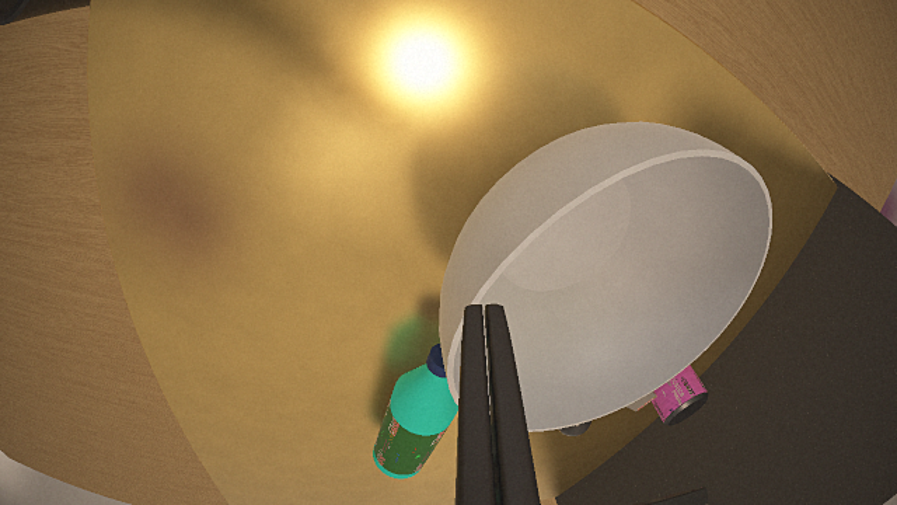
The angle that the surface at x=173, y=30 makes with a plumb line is 90°.
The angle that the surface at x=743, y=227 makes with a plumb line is 5°.
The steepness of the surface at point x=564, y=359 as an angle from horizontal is 65°.
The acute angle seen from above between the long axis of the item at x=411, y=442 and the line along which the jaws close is 73°.
